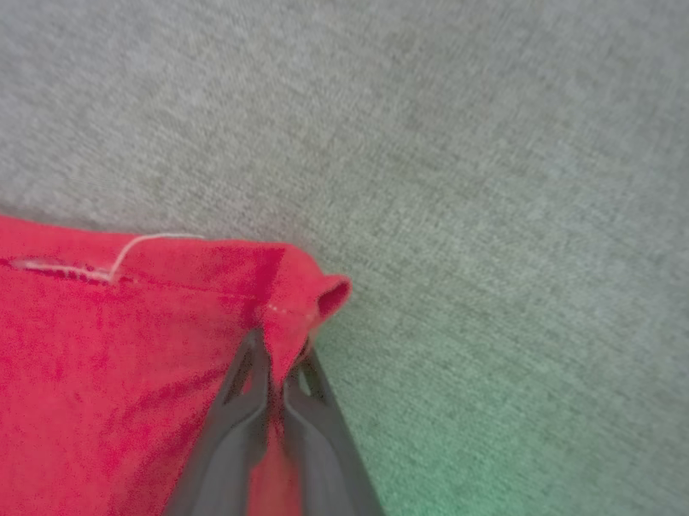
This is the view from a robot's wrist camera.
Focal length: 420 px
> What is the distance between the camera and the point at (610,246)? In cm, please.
12.6
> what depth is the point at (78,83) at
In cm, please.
10.2
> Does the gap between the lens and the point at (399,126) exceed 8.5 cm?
yes
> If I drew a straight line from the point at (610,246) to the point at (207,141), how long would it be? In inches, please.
4.4
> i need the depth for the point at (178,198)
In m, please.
0.104
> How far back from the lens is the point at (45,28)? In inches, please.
4.0
